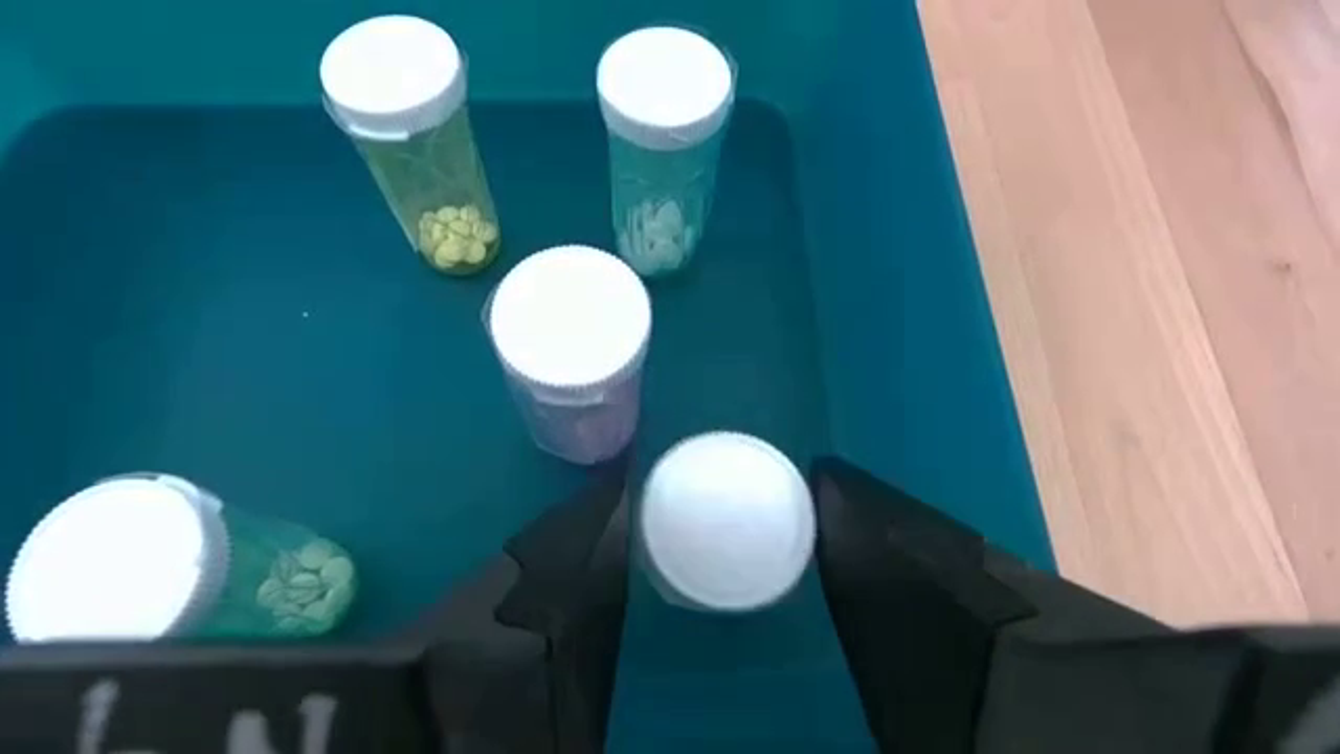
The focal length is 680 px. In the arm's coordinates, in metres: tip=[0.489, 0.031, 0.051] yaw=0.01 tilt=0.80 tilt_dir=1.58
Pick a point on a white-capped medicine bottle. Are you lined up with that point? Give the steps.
White-capped medicine bottle: pixel (729, 520)
Where the gripper would land if lowered straight down: (732, 491)
Error right in the image: about -0.001 m
Error up in the image: about -0.006 m
Image right, in the arm's axes = (cos(yaw), sin(yaw)) = (cos(0.01), sin(0.01)) = (1.000, 0.010)
Image up, in the arm's axes = (-sin(yaw), cos(yaw)) = (-0.010, 1.000)
Move = error right * image right + error up * image up = -0.001 * (1.000, 0.010) + (-0.006) * (-0.010, 1.000) = (-0.001, -0.006) m
New position = tip + move = (0.489, 0.031) + (-0.001, -0.006) = (0.488, 0.025) m
Distance to move = sqrt((-0.001)^2 + (-0.006)^2) = 0.006 m
Lined up (within 0.02 m)? 0.006 < 0.02, so yes
